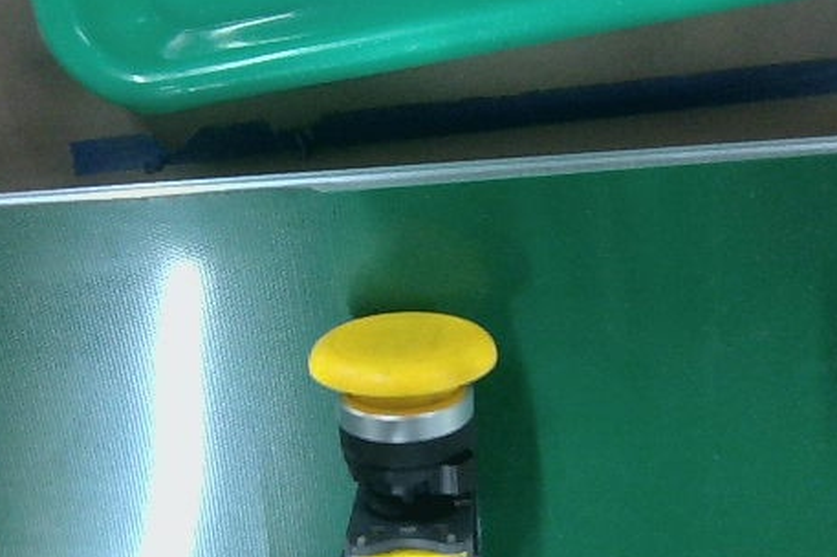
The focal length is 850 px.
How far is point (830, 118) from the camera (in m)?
0.248
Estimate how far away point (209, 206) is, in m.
0.188
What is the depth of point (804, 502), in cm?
20.5
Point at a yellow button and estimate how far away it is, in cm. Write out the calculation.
Position in the image: (389, 360)
Opposite edges: (310, 360), (495, 360)
Size in pixels = 495 - 310 = 185 px
Physical size ≈ 3.9 cm
Depth = focal length * physical size / size in pixels = 850 * 3.9 / 185 = 17.9 cm
